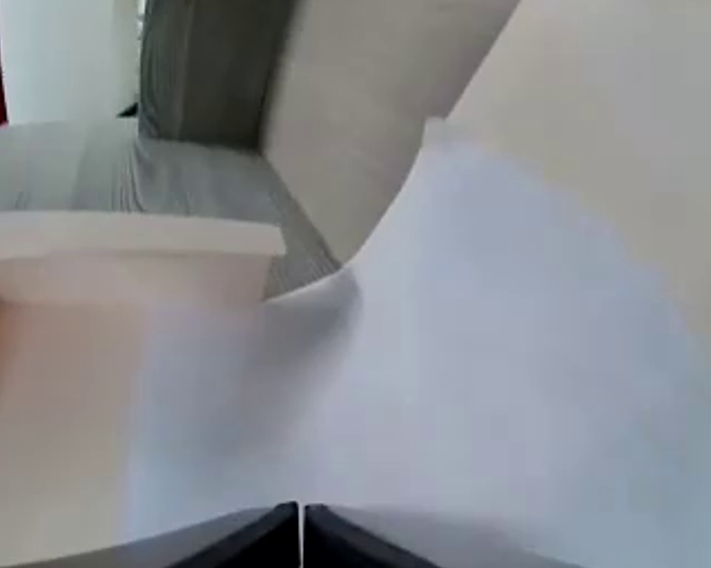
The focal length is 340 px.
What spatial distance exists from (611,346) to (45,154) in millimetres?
401

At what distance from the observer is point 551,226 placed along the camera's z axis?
11.4 centimetres

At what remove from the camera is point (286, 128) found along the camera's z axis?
292 mm

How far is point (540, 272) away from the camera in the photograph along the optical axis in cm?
11.6

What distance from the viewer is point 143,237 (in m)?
0.11

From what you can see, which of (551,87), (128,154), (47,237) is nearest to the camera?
(47,237)

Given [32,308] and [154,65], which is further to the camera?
[154,65]

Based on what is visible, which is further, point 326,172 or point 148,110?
point 148,110

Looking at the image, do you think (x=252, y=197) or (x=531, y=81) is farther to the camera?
(x=252, y=197)

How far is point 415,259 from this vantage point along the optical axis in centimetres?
15.7

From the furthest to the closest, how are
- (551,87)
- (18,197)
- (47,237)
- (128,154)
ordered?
(128,154) → (18,197) → (551,87) → (47,237)

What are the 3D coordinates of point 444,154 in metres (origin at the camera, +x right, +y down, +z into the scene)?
(0.040, -0.058, 0.149)

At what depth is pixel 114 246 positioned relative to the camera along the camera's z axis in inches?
4.19

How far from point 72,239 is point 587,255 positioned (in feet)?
0.58

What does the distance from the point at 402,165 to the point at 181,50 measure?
0.26 metres

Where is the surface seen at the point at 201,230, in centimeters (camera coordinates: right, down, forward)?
(-6.0, -2.3, 12.6)

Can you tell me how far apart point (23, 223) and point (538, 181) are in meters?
0.19

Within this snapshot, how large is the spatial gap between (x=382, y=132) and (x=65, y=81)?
3.238 feet

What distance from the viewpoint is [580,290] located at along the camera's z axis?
10.5 cm

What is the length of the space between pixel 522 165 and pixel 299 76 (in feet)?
0.74

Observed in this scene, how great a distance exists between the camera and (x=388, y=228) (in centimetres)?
17.2

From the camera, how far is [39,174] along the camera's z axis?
202 mm

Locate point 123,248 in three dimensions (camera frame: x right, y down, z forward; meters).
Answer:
(-0.085, -0.016, 0.108)
